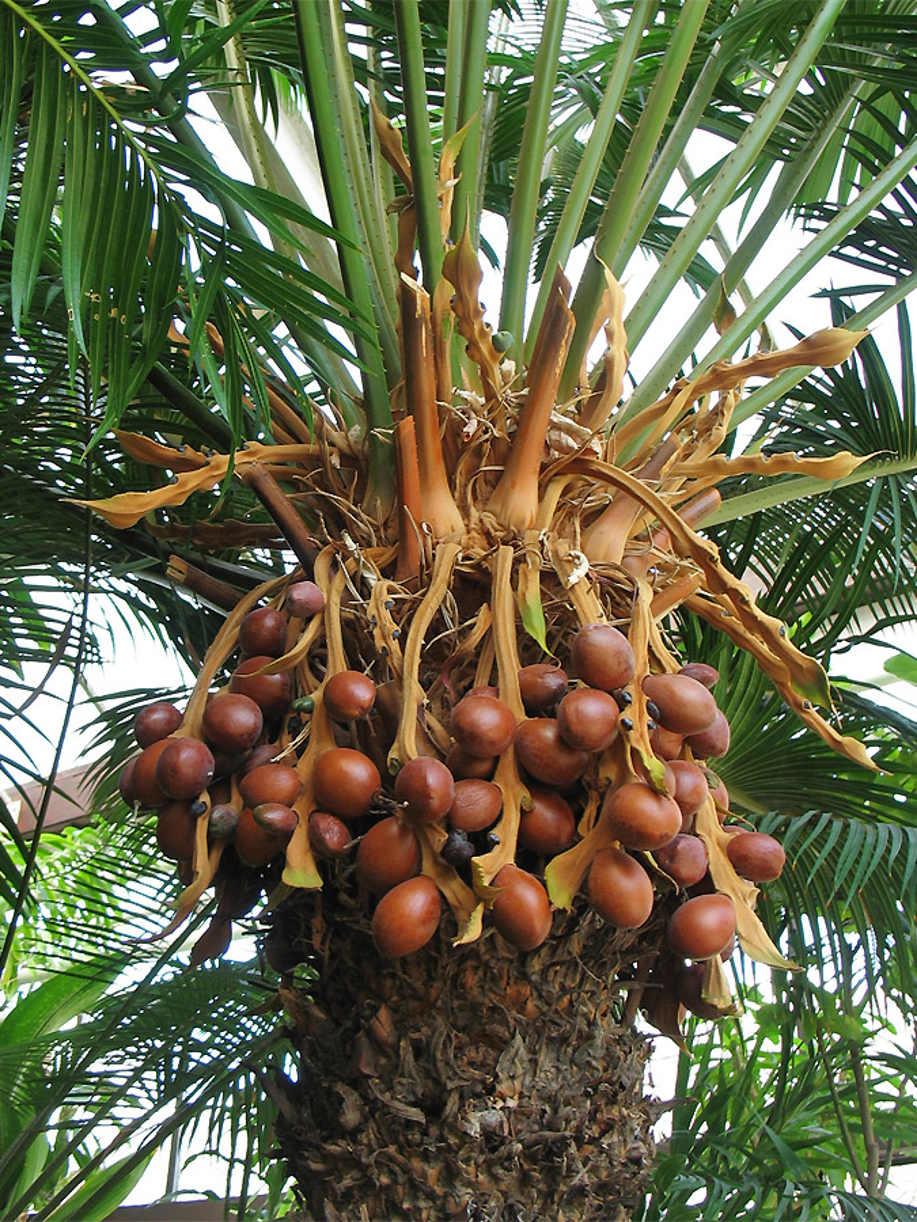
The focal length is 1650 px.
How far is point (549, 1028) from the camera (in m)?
0.951
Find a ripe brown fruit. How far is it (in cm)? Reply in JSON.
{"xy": [406, 917], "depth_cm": 88.2}
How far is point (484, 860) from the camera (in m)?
0.897
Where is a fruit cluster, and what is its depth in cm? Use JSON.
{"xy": [453, 793], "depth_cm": 90.7}
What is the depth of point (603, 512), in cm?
109.6
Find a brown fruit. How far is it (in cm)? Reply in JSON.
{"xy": [520, 909], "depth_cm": 88.7}
